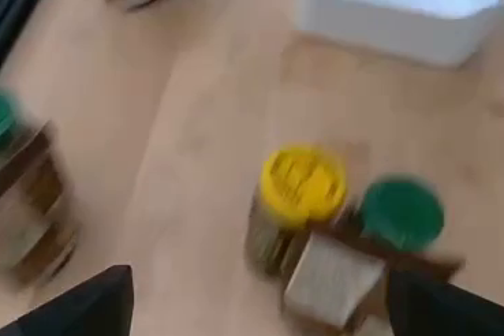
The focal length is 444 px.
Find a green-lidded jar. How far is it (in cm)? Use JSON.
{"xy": [402, 216], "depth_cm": 23.4}
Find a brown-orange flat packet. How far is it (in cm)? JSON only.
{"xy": [332, 278], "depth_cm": 22.6}
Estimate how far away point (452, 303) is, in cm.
8.1
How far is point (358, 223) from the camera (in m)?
0.235
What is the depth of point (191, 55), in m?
0.425
